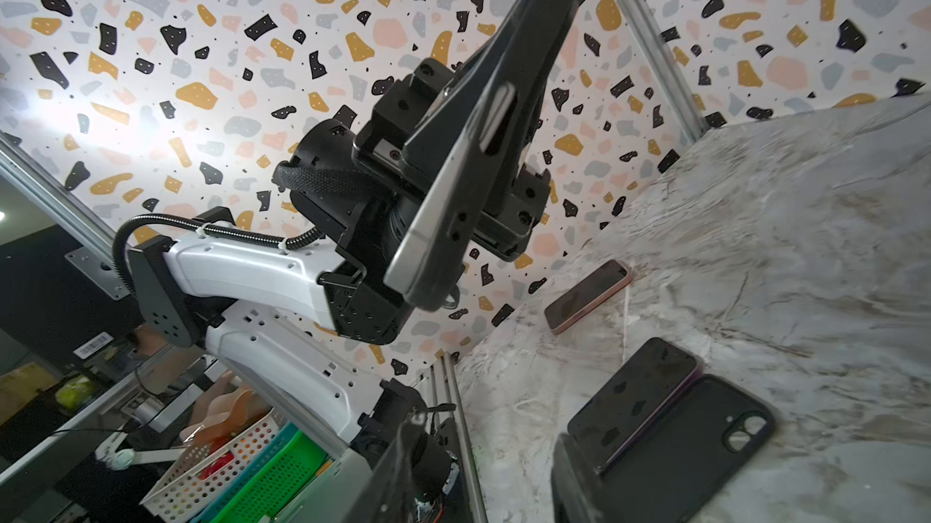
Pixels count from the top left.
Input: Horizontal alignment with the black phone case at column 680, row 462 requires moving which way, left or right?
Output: With the gripper as reference, the black phone case at column 680, row 462 sits to the right.
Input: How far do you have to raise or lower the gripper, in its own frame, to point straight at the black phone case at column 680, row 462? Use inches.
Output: The gripper's vertical error to the black phone case at column 680, row 462, expressed in its own frame, is 7.5 inches down.
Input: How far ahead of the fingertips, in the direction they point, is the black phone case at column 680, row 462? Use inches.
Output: Along the tool axis, the black phone case at column 680, row 462 sits beyond the tool tip by 4.9 inches.
